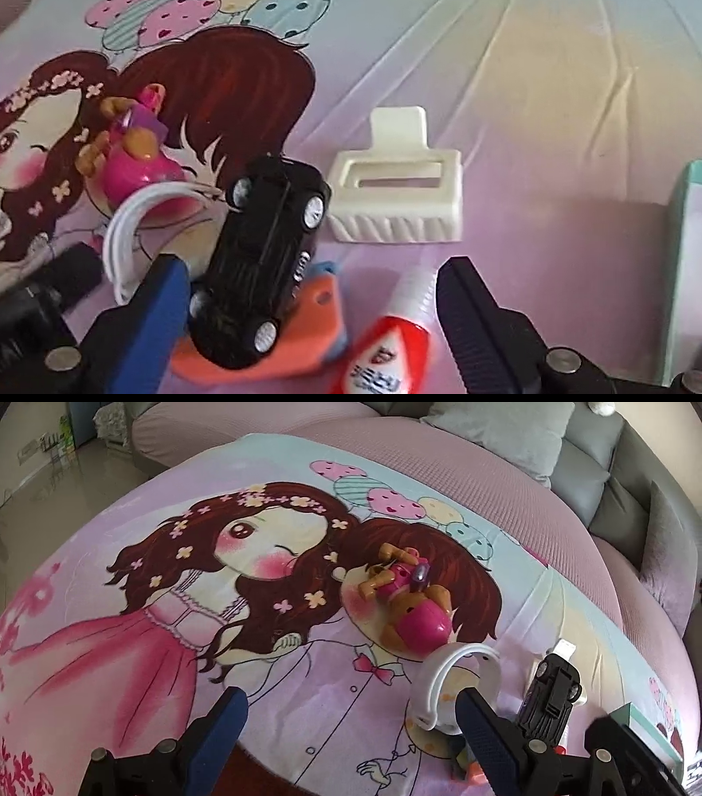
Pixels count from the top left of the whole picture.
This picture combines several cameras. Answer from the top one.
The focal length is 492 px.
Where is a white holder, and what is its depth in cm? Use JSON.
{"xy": [398, 194], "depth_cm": 17.2}
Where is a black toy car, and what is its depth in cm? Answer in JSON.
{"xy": [260, 265], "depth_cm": 15.4}
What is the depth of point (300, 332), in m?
0.159
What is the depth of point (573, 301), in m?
0.153
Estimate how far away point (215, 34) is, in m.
0.309
